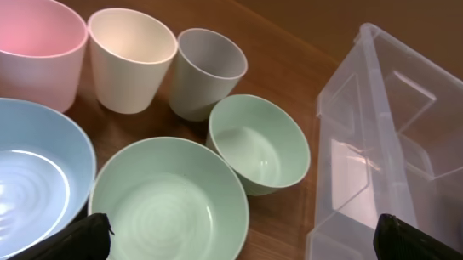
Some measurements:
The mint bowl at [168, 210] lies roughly 17 cm from the fingertips.
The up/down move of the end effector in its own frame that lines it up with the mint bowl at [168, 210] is 10 cm down.
